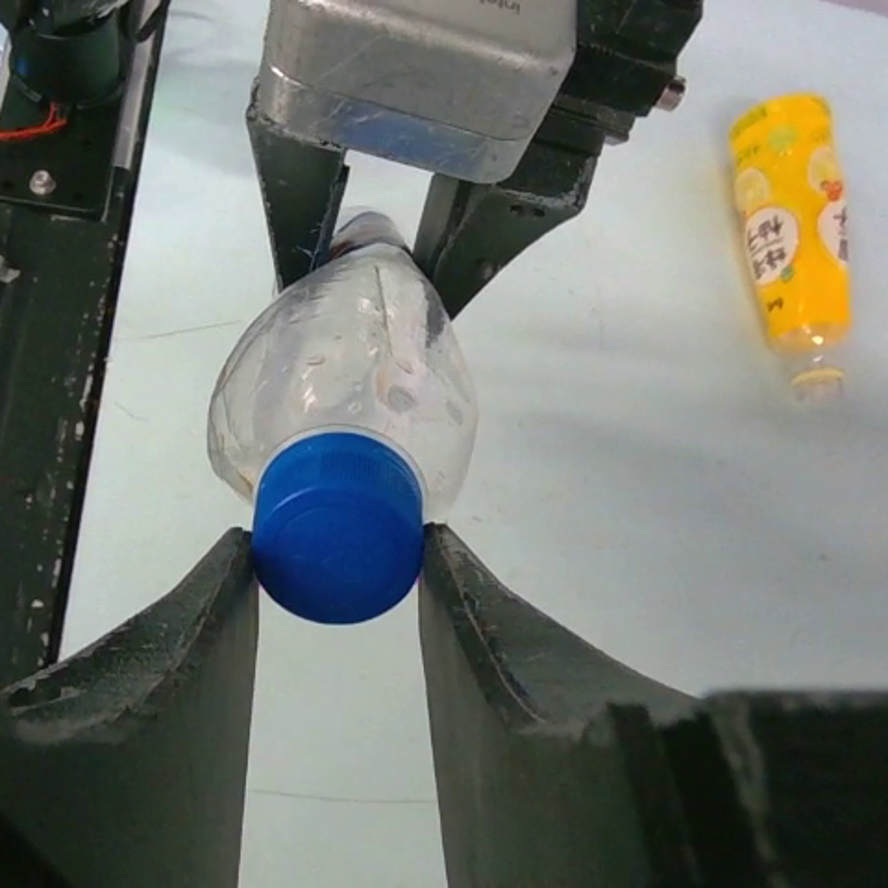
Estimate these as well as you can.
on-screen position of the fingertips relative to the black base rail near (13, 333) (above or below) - below
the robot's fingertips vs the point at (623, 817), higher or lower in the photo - higher
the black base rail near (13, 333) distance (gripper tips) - 35.1 cm
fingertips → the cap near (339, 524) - 1.8 cm
